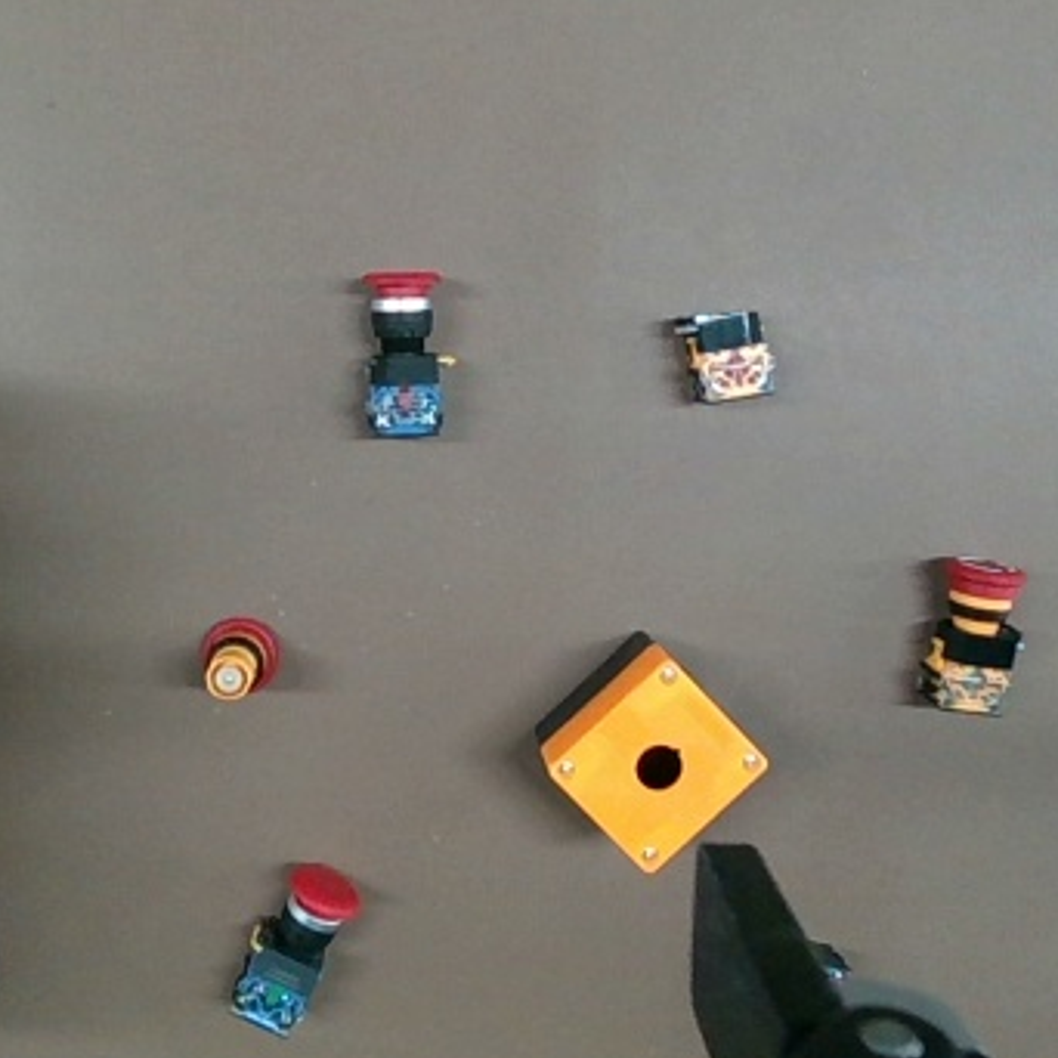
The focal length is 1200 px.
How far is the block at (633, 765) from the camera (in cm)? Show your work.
True size ≈ 7.7 cm
Opposite edges: (585, 811), (706, 696)
Size in pixels = √((706 − 585)² + (811 − 696)²) = 167 px
Depth = focal length × true size ÷ size in pixels = 1200 × 7.7 ÷ 167 = 55.3 cm
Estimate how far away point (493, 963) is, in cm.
62.6
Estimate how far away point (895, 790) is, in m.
0.627
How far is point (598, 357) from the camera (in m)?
0.600
